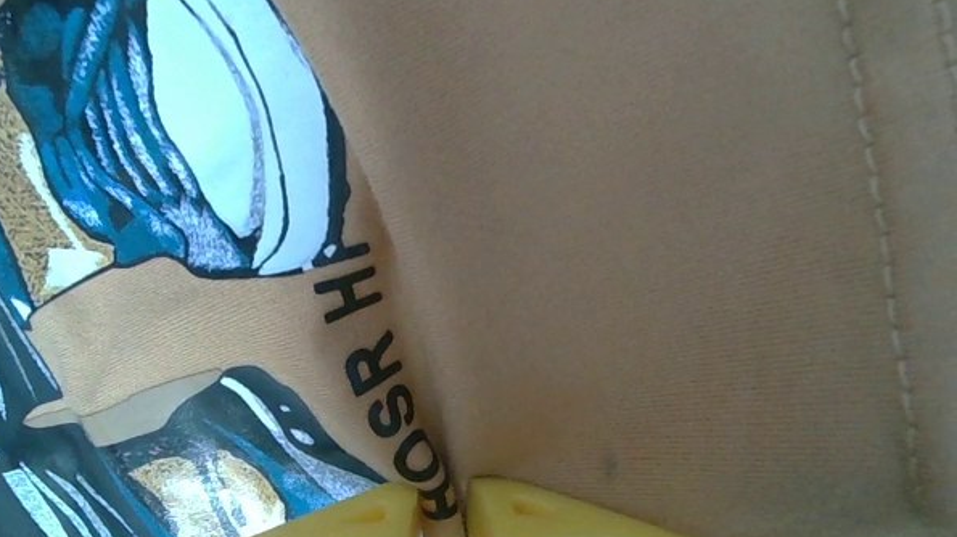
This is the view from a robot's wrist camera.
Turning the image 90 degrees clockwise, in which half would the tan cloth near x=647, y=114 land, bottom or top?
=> Bottom.
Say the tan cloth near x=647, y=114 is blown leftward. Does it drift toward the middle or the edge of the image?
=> The middle.
